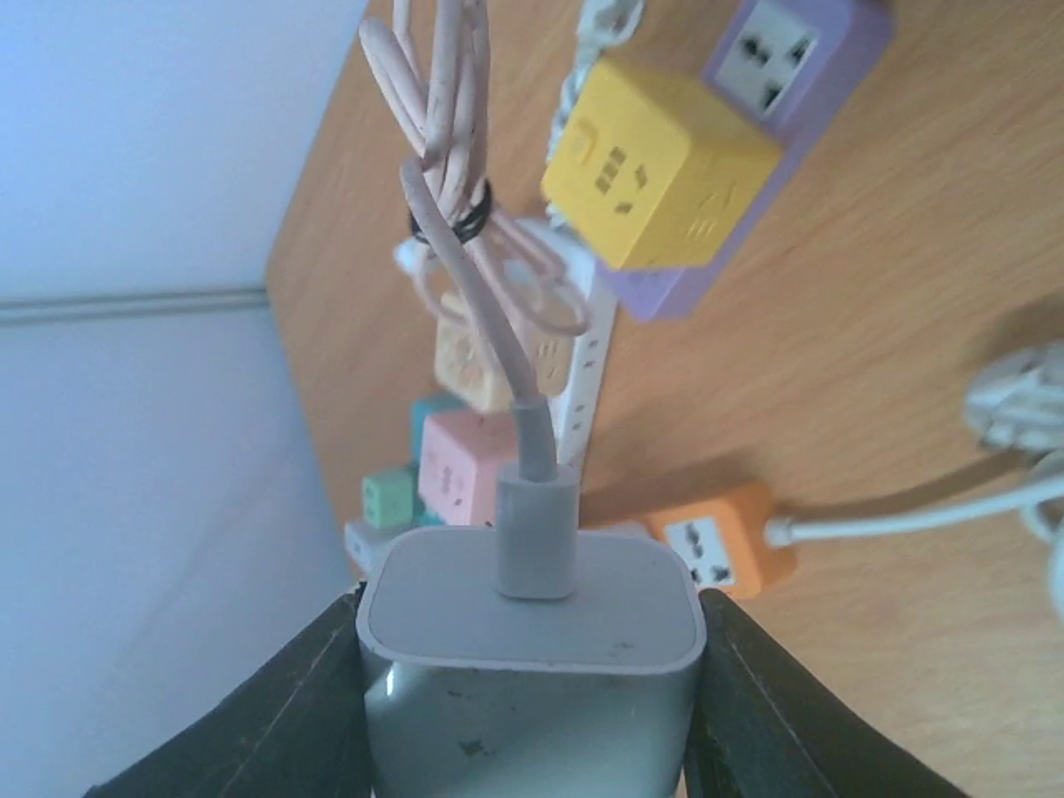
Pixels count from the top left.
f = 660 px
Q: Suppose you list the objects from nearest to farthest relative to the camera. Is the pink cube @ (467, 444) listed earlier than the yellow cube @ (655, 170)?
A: no
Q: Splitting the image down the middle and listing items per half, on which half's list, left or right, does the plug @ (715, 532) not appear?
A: left
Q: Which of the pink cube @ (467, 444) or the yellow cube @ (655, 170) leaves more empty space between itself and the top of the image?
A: the pink cube
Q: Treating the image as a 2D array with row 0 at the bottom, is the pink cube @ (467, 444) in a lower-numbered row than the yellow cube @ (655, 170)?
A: yes
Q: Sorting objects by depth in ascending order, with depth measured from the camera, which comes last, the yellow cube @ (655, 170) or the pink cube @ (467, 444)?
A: the pink cube
